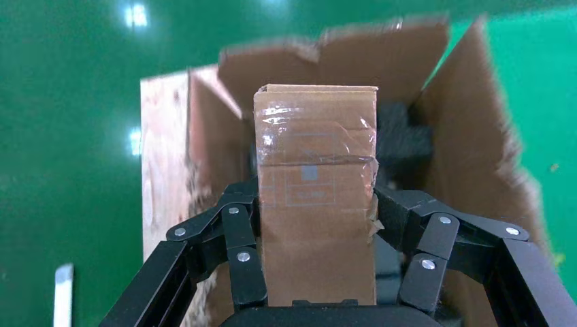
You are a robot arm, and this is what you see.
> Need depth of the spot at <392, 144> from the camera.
That's 16.2 in.
